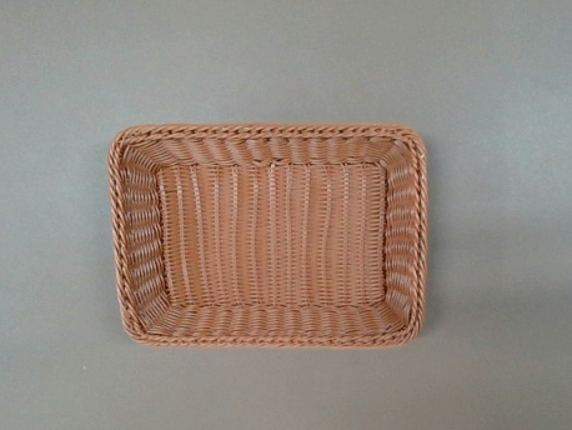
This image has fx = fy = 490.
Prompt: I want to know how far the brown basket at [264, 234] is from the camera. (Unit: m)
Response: 0.588 meters.

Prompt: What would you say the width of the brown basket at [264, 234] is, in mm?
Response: 241 millimeters.

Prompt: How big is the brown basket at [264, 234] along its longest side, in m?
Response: 0.342 meters.

